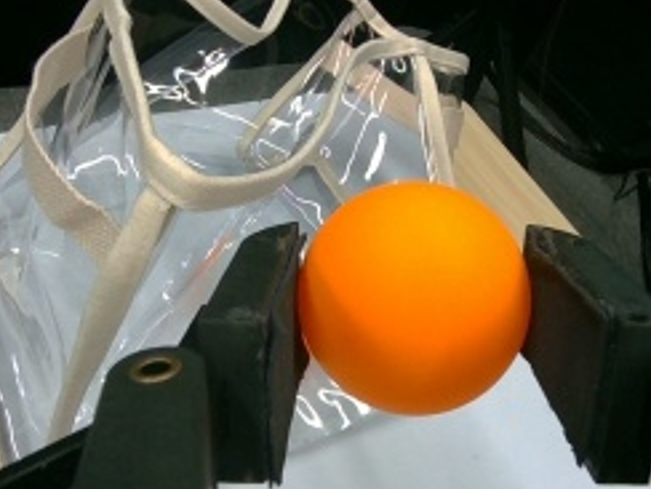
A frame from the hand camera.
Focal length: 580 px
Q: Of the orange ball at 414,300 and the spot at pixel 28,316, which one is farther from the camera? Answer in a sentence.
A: Comparing the orange ball at 414,300 and the spot at pixel 28,316, the more distant object is the spot at pixel 28,316.
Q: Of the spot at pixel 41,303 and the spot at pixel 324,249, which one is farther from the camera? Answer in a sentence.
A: Comparing the spot at pixel 41,303 and the spot at pixel 324,249, the more distant object is the spot at pixel 41,303.
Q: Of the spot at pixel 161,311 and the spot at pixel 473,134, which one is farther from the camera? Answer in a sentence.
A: Comparing the spot at pixel 161,311 and the spot at pixel 473,134, the more distant object is the spot at pixel 473,134.
